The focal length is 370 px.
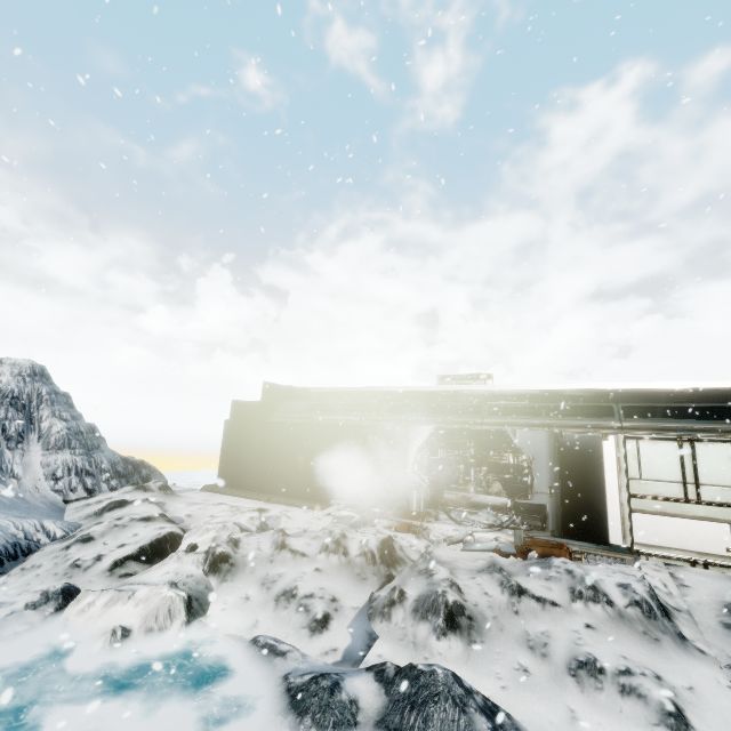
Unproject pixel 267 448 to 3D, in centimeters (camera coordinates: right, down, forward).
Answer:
(-389, 330, 1455)

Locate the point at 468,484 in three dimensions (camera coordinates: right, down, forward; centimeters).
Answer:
(491, 567, 1736)

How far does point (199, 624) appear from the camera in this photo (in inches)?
257

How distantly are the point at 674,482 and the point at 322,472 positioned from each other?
1001 cm

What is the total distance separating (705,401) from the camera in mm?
10430

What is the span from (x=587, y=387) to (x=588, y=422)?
2.87 meters

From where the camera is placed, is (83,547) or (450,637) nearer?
(450,637)

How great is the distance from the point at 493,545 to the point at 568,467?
3.13 metres

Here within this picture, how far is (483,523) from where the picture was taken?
10609 mm

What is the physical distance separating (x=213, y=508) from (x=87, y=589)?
479cm

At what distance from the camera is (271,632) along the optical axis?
6203mm

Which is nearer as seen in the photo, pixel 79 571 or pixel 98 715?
pixel 98 715

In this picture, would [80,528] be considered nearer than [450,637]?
No

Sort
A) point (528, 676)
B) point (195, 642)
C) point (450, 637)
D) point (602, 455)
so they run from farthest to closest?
point (602, 455)
point (195, 642)
point (450, 637)
point (528, 676)

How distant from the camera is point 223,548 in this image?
795cm

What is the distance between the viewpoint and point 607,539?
9172 mm

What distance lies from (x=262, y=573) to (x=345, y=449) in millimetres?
5689

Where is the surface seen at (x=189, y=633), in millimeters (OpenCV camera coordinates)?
(-3057, 4640, 6332)

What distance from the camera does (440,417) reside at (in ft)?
40.0

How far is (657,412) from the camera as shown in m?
13.5

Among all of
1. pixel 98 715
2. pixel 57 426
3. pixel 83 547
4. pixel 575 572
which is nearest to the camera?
pixel 98 715

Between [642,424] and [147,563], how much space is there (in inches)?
494

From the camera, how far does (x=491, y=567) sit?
7.07 metres
